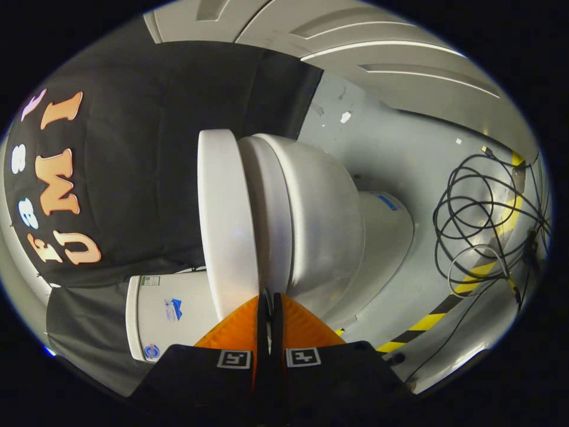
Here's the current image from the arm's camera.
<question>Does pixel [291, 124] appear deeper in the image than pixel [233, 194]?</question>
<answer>Yes.</answer>
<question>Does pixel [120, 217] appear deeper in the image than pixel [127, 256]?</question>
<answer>No.</answer>
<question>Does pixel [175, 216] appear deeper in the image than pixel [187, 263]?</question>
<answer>No.</answer>
